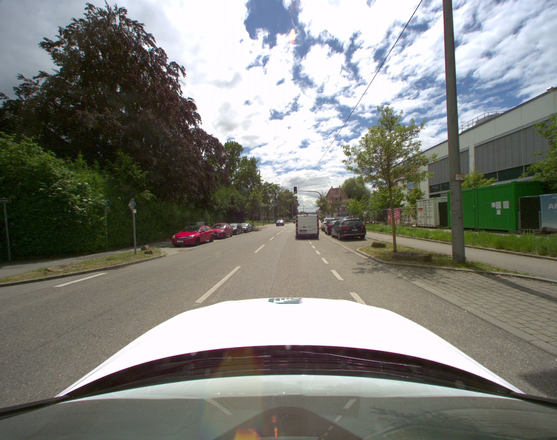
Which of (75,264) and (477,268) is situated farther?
(75,264)

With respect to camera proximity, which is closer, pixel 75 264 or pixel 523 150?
pixel 75 264

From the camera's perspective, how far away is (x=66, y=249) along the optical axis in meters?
10.6

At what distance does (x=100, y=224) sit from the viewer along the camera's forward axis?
11.9 meters

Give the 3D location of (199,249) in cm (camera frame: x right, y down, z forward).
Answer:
(-476, 178, 1201)

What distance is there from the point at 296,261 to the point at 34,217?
41.1ft

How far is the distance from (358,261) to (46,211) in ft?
47.9

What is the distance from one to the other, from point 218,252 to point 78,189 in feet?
28.2

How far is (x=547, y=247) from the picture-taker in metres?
6.16

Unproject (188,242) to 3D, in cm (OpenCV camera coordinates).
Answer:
(-639, 156, 1413)

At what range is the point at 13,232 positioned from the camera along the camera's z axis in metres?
9.50

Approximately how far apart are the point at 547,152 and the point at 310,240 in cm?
1332

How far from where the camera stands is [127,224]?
1371 centimetres

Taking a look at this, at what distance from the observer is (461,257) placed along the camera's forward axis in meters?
5.99

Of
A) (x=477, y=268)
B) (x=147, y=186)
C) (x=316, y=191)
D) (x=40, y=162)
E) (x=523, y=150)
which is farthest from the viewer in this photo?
(x=316, y=191)

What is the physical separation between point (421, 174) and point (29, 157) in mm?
18007

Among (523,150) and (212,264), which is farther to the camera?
(523,150)

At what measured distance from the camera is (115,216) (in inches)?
510

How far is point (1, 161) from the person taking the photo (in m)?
10.3

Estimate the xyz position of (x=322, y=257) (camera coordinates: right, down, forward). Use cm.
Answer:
(161, 154, 837)

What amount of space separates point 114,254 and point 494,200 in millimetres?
21993

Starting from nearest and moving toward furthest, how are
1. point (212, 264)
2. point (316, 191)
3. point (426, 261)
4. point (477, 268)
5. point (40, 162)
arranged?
point (477, 268)
point (426, 261)
point (212, 264)
point (40, 162)
point (316, 191)

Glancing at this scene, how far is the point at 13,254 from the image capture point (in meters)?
9.55
